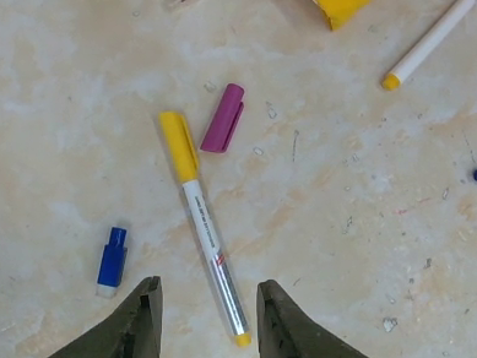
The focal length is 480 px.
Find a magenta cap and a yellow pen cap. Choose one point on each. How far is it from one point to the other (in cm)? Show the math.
Magenta cap: pixel (217, 139), depth ≈ 27.3 cm
Yellow pen cap: pixel (173, 123), depth ≈ 27.2 cm
Gap in the image plane ≈ 2.7 cm
Depth gap = 27.3 − 27.2 = 0.1 cm
Distance = √(gap in the image plane² + depth gap²) = √(2.7² + 0.1²) = 2.7 cm
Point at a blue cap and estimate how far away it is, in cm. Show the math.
Pixel: (113, 258)
Edges: (108, 286), (119, 229)
Size in the image = √((119 − 108)² + (286 − 229)²) = 58 px
Actual size ≈ 3.3 cm
Distance from the camera = focal length × actual size / size in the image = 480 × 3.3 / 58 = 27.3 cm
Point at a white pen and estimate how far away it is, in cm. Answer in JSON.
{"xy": [421, 49], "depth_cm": 27.8}
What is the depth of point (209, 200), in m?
0.283
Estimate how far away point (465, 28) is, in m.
0.286
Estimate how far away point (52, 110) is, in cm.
28.1
